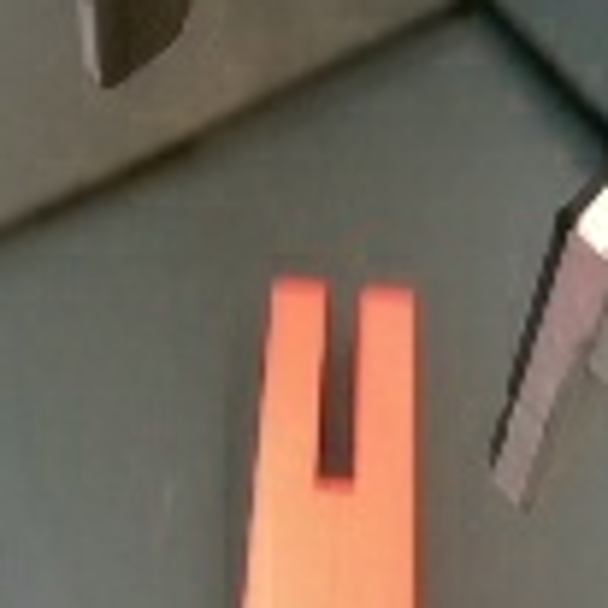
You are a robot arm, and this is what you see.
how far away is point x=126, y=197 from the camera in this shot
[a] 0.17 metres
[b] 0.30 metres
b
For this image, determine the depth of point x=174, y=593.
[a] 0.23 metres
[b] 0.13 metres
a
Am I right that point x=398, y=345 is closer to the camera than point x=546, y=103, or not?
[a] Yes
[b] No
a
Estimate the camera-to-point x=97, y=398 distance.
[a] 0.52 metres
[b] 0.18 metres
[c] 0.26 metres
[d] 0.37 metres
c
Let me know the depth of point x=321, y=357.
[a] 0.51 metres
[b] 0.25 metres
b
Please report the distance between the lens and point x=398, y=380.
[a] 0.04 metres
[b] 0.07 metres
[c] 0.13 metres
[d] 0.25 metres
d
